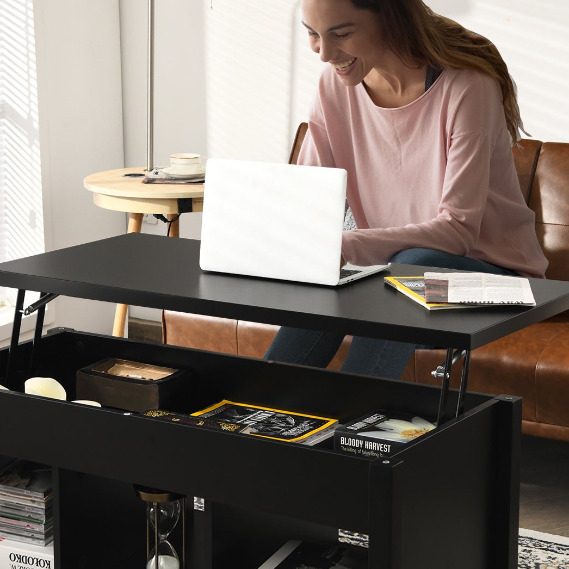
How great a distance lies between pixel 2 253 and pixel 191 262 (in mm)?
1866

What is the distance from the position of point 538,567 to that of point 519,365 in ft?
1.58

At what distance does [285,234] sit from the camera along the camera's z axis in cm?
182

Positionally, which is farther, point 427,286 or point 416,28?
point 416,28

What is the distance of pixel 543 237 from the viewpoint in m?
3.02

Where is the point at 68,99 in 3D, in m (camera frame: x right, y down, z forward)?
(-0.70, -0.60, 3.80)

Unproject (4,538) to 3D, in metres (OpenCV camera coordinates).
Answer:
(-0.49, 0.44, 2.00)

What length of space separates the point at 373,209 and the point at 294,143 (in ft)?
2.91

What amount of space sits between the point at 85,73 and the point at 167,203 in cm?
85

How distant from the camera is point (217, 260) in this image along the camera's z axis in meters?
1.91

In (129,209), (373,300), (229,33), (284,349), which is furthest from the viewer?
(229,33)

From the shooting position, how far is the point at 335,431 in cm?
180

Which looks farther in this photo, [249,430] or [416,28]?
[416,28]

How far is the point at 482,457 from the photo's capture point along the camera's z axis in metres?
1.80

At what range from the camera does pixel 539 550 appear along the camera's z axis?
2363 millimetres

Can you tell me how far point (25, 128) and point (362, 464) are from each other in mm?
2380

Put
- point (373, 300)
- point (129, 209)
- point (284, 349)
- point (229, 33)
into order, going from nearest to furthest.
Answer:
point (373, 300) → point (284, 349) → point (129, 209) → point (229, 33)

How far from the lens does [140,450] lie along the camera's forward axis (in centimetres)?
176

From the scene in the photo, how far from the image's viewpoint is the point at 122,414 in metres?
1.77

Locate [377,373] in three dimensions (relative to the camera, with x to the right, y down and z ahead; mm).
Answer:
(176, 170, 2228)

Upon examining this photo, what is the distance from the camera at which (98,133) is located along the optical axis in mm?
3973

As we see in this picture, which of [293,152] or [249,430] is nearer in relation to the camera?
[249,430]

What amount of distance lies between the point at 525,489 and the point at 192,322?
35.8 inches
